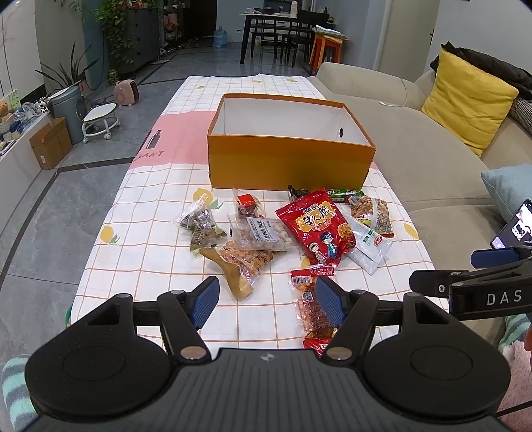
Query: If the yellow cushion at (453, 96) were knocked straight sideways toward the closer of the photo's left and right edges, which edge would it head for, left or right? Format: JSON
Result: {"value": "right"}
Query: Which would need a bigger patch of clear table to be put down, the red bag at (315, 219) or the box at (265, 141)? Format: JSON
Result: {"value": "the box"}
